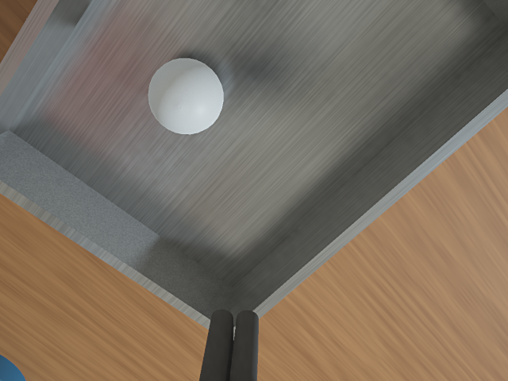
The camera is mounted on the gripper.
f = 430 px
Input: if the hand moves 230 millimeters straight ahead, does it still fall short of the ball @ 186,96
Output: No
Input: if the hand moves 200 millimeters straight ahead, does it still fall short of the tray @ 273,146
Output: No
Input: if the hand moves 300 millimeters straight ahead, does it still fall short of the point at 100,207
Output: No
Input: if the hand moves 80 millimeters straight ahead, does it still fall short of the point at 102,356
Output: Yes
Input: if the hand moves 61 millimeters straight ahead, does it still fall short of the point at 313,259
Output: Yes
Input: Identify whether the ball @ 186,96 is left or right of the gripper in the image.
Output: Easy: left.
